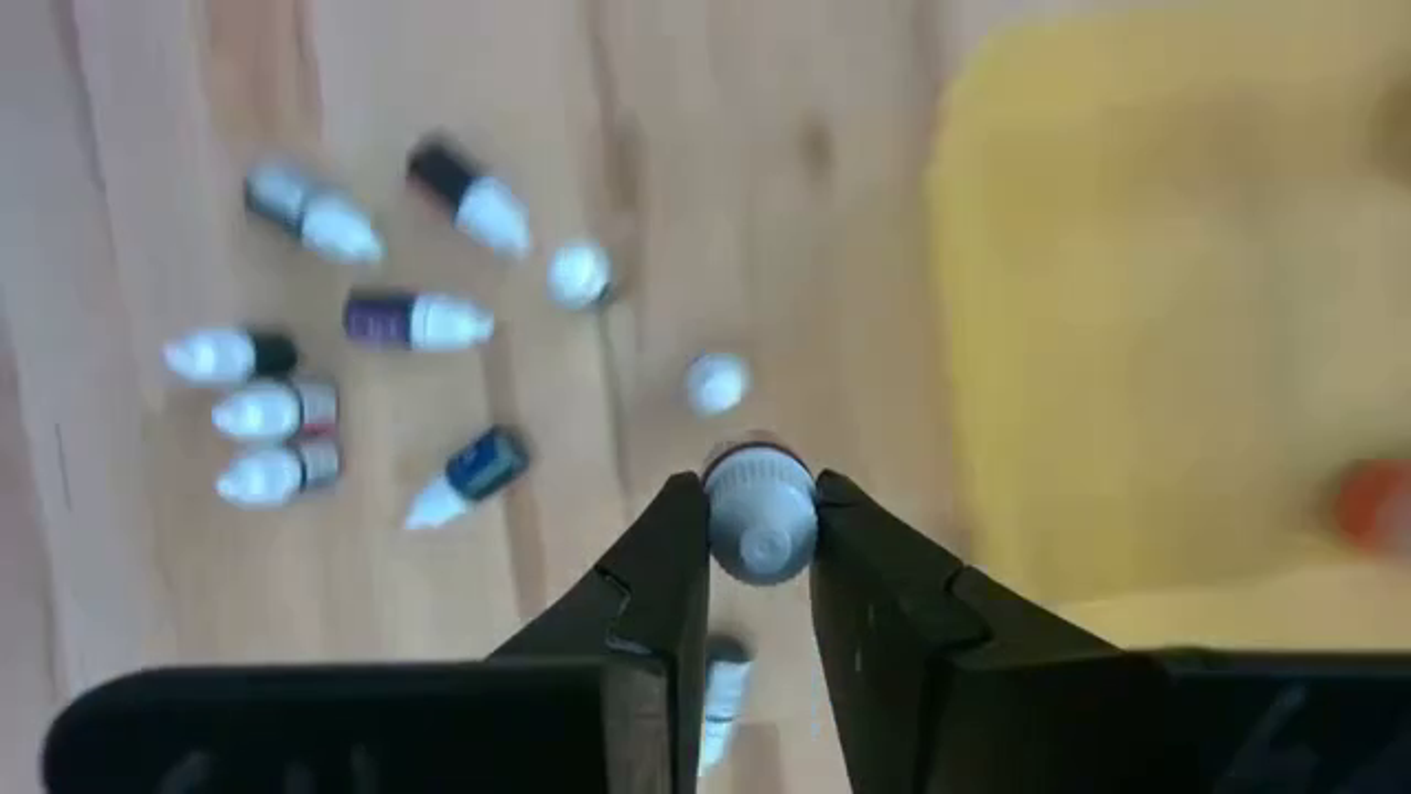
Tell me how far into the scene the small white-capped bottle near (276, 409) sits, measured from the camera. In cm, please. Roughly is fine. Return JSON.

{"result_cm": 23}

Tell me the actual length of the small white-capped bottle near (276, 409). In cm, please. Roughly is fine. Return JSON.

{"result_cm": 4}

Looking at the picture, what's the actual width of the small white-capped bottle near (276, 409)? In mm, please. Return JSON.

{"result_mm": 20}

